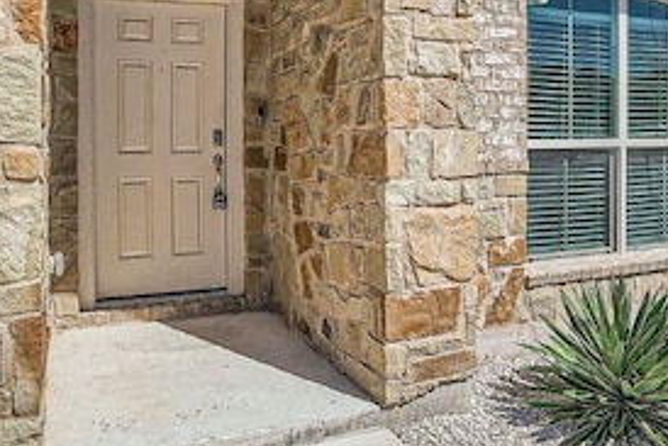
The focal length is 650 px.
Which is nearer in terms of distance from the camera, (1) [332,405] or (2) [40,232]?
(2) [40,232]

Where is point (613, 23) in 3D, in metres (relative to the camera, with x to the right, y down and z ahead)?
(2.21, -1.60, 4.99)

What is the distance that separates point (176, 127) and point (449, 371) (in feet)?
7.94

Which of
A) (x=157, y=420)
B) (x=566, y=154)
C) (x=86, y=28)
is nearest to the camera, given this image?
(x=157, y=420)

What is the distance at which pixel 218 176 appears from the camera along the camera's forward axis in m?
4.63

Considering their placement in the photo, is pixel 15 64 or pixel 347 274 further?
pixel 347 274

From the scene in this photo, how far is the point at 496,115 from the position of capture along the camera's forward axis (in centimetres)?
448

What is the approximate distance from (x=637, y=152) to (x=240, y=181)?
10.6ft

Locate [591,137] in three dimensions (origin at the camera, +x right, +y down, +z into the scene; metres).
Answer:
(2.02, -0.69, 5.07)

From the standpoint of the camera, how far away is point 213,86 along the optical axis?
4523mm

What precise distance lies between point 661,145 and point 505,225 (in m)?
1.79

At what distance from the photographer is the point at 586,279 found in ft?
16.4

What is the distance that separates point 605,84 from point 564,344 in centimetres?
241

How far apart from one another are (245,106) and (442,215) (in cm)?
194

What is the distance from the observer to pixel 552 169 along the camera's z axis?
4.98 metres

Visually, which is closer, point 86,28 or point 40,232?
point 40,232

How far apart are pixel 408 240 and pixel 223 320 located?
5.97 feet

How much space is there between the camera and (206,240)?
4660 mm

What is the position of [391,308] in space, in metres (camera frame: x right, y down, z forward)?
(0.28, 0.39, 3.23)

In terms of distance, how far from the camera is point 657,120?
5.34m

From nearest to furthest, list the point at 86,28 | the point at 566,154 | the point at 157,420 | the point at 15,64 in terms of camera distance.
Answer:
the point at 15,64 → the point at 157,420 → the point at 86,28 → the point at 566,154

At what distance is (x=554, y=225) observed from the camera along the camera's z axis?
200 inches

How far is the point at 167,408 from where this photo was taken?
3.25 m
